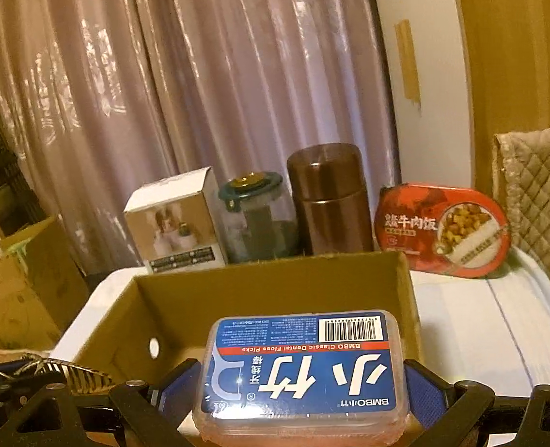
Operator: how far apart pixel (310, 46) and pixel (337, 69)
Give it in m.
Robot: The estimated distance from pixel (337, 69) to pixel (310, 46) is 0.14 meters.
Operator: how far apart pixel (306, 389) and pixel (158, 102)
Give it in m.
Robot: The estimated distance from pixel (158, 102) to pixel (306, 389) is 1.46 meters.
Operator: how far apart pixel (276, 93) and pixel (114, 51)
Give it in m.
Robot: The estimated distance from pixel (114, 51) to pixel (276, 93) is 0.72 meters.
Operator: What's the range from the camera to pixel (306, 389)? Give it in m.
Robot: The distance from the camera to pixel (306, 389) is 0.11 meters.
Operator: Estimate the camera's range to pixel (337, 69). Give it in m.
Robot: Pixel (337, 69) lies at roughly 1.26 meters from the camera.
